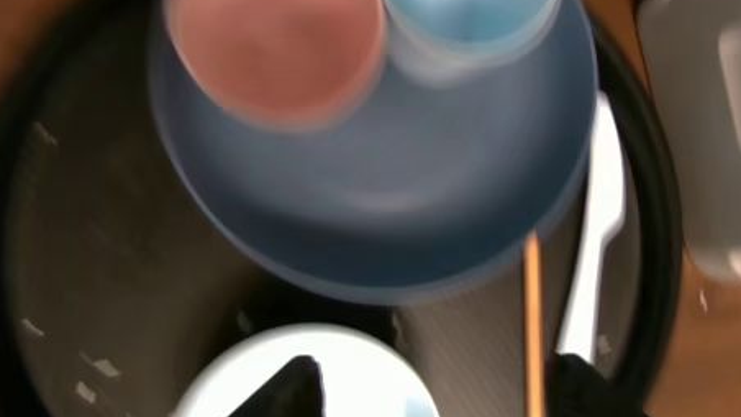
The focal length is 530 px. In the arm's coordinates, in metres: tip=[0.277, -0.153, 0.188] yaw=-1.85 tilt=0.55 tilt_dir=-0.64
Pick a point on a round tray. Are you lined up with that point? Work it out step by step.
Round tray: pixel (107, 291)
Spot straight below the gripper: (365, 285)
Error right in the image: about -0.123 m
Error up in the image: about -0.008 m
Image right, in the arm's axes = (cos(yaw), sin(yaw)) = (cos(-1.85), sin(-1.85)) = (-0.276, -0.961)
Image up, in the arm's axes = (-sin(yaw), cos(yaw)) = (0.961, -0.276)
Move = error right * image right + error up * image up = -0.123 * (-0.276, -0.961) + (-0.008) * (0.961, -0.276) = (0.026, 0.120) m
Target = tip + move = (0.277, -0.153) + (0.026, 0.120) = (0.303, -0.033) m
Distance to move = sqrt(0.026^2 + 0.120^2) = 0.123 m
Lined up (within 0.02 m)? 0.123 >= 0.02, so no
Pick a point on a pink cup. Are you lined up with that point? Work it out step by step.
Pink cup: pixel (274, 17)
Spot straight below the gripper: (365, 285)
Error right in the image: about -0.039 m
Error up in the image: about 0.104 m
Image right, in the arm's axes = (cos(yaw), sin(yaw)) = (cos(-1.85), sin(-1.85)) = (-0.276, -0.961)
Image up, in the arm's axes = (-sin(yaw), cos(yaw)) = (0.961, -0.276)
Move = error right * image right + error up * image up = -0.039 * (-0.276, -0.961) + 0.104 * (0.961, -0.276) = (0.111, 0.009) m
Target = tip + move = (0.277, -0.153) + (0.111, 0.009) = (0.388, -0.144) m
Distance to move = sqrt(0.111^2 + 0.009^2) = 0.111 m
Lined up (within 0.02 m)? 0.111 >= 0.02, so no
